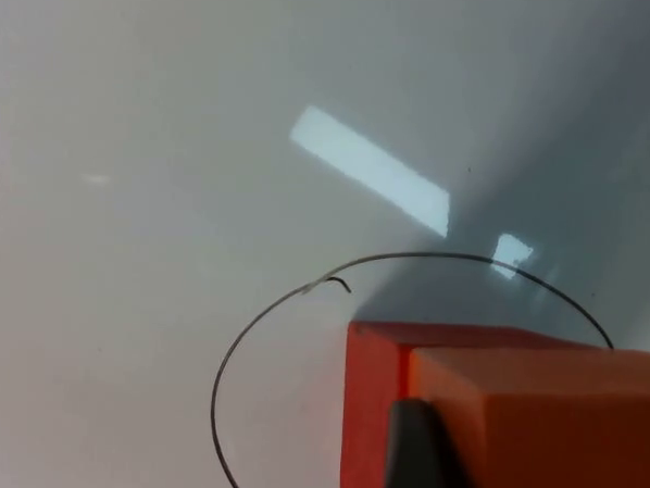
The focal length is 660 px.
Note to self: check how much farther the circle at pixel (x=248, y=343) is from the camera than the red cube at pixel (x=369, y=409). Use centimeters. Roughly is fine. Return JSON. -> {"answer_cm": 3}
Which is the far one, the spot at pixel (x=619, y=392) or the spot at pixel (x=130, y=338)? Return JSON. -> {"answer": "spot at pixel (x=130, y=338)"}
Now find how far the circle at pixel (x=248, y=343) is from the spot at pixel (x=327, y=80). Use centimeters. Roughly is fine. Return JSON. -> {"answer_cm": 8}
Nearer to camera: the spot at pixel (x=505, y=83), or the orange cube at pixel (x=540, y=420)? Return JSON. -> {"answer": "orange cube at pixel (x=540, y=420)"}
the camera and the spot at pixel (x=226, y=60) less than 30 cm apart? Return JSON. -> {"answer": true}
